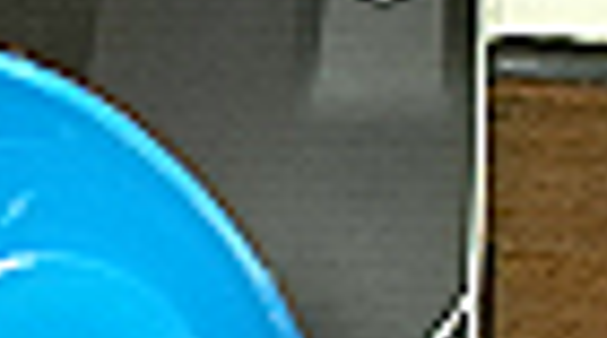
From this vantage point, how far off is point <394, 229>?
Roughly 16.4 inches.
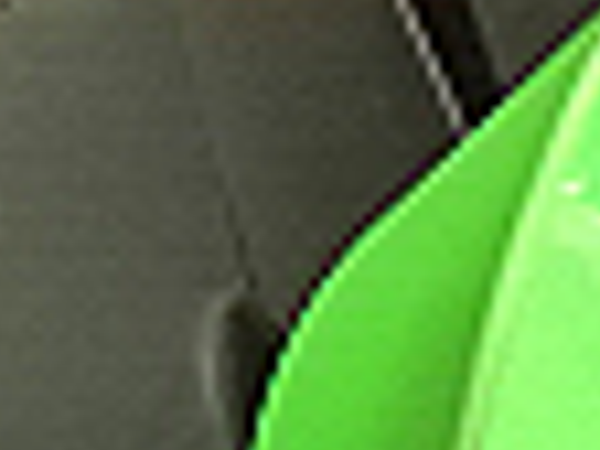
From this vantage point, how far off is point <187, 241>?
Roughly 19.1 inches.
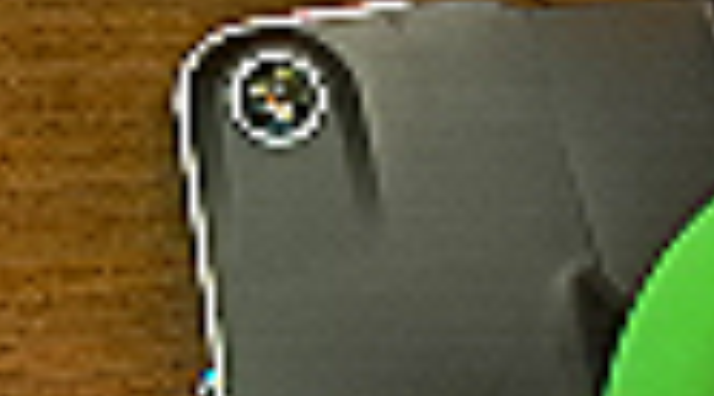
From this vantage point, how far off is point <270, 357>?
Roughly 17.5 inches.
